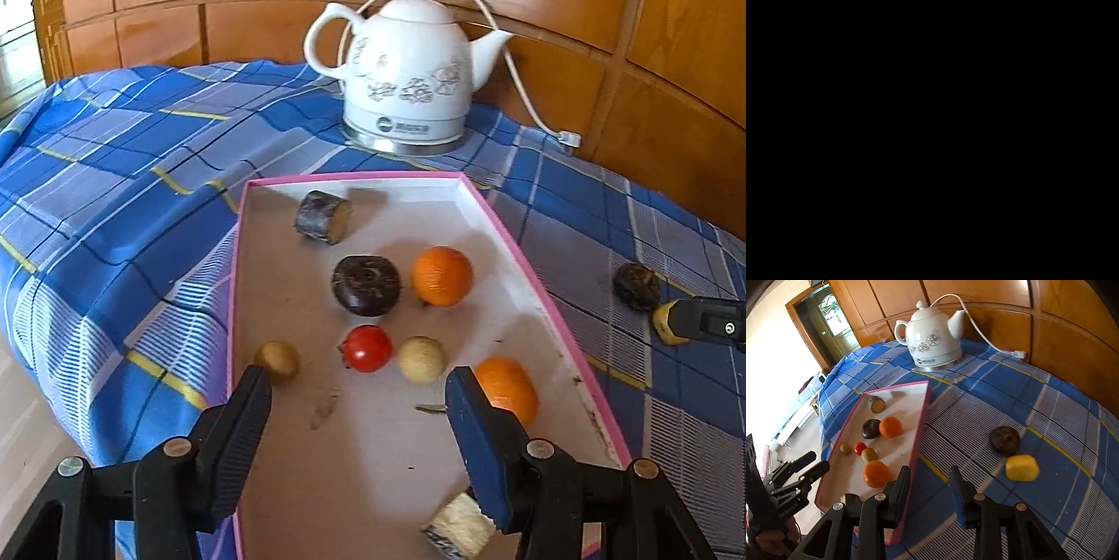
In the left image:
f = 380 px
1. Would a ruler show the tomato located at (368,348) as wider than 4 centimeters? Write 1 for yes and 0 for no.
0
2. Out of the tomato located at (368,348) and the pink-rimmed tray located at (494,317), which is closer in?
Closer: the tomato
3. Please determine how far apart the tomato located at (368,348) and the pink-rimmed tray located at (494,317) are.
The distance is about 9.7 centimeters.
